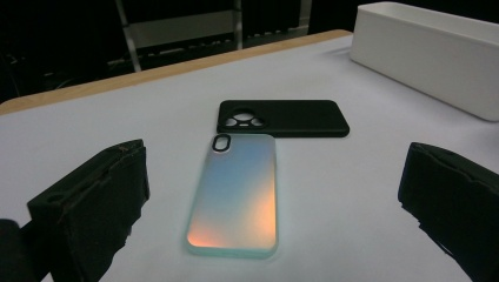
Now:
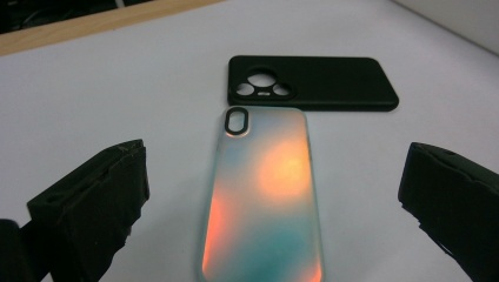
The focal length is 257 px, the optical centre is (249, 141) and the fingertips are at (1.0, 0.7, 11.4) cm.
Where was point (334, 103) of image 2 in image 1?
[298, 131]
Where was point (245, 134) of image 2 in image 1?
[227, 151]
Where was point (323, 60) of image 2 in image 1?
[291, 102]
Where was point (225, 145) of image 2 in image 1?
[211, 159]
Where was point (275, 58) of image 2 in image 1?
[256, 101]
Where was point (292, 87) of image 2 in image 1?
[266, 120]
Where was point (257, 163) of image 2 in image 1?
[235, 171]
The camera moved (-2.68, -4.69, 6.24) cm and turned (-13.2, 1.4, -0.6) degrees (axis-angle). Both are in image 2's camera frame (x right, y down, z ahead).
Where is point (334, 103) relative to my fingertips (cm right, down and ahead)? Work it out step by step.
In image 1: (298, 131)
Lens distortion: small
Without the rotation = (298, 131) rotated by (13.2, -1.4, 0.6) degrees = (294, 71)
Shift in x = 294 - 334 = -40 px
Pixels from centre = 294 - 249 = 45 px
Depth = (focal length * move right - pixels from centre * move ahead) / shift = (257 * (-2.68) - 45 * 6.24) / (-40) = (-688.76 - 280.8) / (-40) = -969.56 / (-40) = 24.2 cm
Right of the camera = (x - centre x) * depth / focal length = (334 - 249) * 24.2 / 257 = 8.0 cm
Down from the camera = (y - centre y) * depth / focal length = (103 - 141) * 24.2 / 257 = -3.6 cm
Offset = (right, down, depth) - fingertips = (8.0, -3.6, 24.2) - (1.0, 0.7, 11.4) = (7.0, -4.3, 12.8) cm
Between the fingers? no
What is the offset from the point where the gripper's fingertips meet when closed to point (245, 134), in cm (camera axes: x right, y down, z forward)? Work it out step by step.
In image 1: (227, 151)
Lens distortion: small
Without the rotation = (227, 151) rotated by (13.2, -1.4, 0.6) degrees = (220, 91)
Shift in y = 91 - 134 = -43 px
Pixels from centre = 91 - 141 = -50 px
Depth = (focal length * move down - pixels from centre * move ahead) / shift = (257 * (-4.69) - (-50) * 6.24) / (-43) = (-1205.33 - (-312)) / (-43) = -893.33 / (-43) = 20.8 cm
Right of the camera = (x - centre x) * depth / focal length = (245 - 249) * 20.8 / 257 = -0.3 cm
Down from the camera = (y - centre y) * depth / focal length = (134 - 141) * 20.8 / 257 = -0.6 cm
Offset = (right, down, depth) - fingertips = (-0.3, -0.6, 20.8) - (1.0, 0.7, 11.4) = (-1.3, -1.3, 9.4) cm
Between the fingers? no
